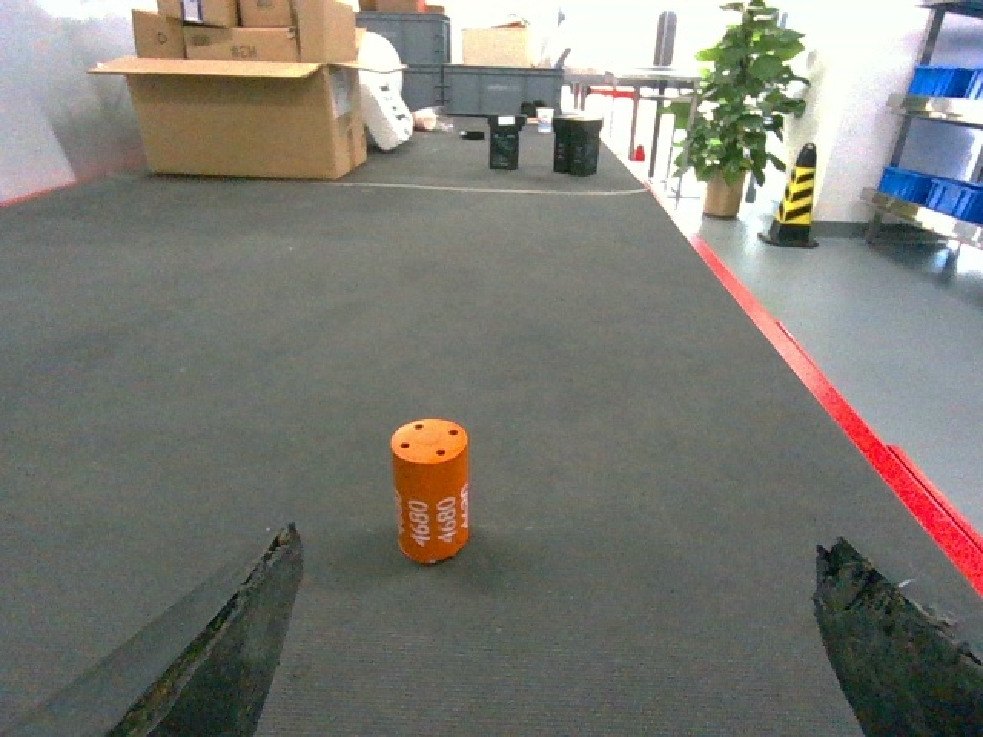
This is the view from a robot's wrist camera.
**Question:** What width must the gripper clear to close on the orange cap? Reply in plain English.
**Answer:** A gripper closing on the orange cap needs an opening of about 4.3 centimetres.

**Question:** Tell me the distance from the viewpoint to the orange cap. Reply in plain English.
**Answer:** In camera coordinates, the orange cap has a depth of 35.2 centimetres.

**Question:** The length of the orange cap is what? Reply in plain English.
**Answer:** The object referred to as the orange cap is roughly 9.0 centimetres long.

